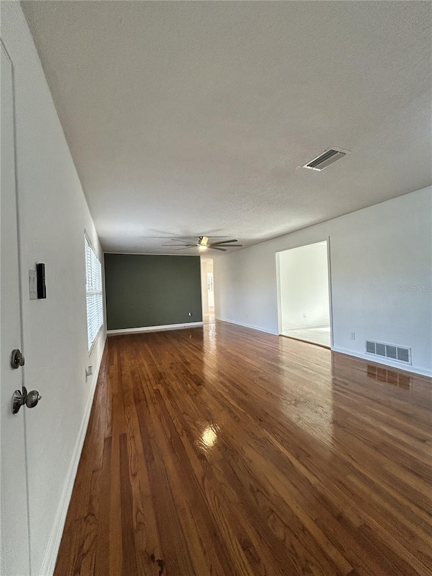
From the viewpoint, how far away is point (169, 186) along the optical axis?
9.45 feet

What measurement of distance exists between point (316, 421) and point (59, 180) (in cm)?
294

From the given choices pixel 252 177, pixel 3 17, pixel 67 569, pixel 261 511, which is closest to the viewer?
pixel 3 17

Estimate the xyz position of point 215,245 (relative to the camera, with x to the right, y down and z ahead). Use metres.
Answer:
(-0.01, -1.01, 5.76)

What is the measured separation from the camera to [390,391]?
291cm

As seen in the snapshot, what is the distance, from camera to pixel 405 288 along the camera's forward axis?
3.57 meters

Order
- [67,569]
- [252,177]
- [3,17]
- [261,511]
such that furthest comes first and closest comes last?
[252,177]
[261,511]
[67,569]
[3,17]

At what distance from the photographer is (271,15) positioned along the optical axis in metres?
1.08

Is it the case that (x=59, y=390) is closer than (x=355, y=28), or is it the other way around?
(x=355, y=28)

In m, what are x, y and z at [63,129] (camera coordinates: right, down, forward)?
(-1.12, -1.17, 1.79)

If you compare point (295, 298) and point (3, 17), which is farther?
point (295, 298)

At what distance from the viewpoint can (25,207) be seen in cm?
103

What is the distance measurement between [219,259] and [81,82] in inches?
326

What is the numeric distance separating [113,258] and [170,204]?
4.98 metres

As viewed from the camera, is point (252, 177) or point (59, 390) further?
point (252, 177)

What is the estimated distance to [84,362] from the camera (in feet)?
8.13

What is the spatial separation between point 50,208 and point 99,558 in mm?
1840

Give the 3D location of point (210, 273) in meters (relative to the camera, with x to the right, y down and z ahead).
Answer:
(-0.33, -0.81, 13.79)

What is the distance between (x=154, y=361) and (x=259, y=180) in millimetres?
3630

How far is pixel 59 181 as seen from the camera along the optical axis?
1.65 m

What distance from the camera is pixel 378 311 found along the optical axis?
156 inches

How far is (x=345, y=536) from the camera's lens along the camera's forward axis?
1.25 meters

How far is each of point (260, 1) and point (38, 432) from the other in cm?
209
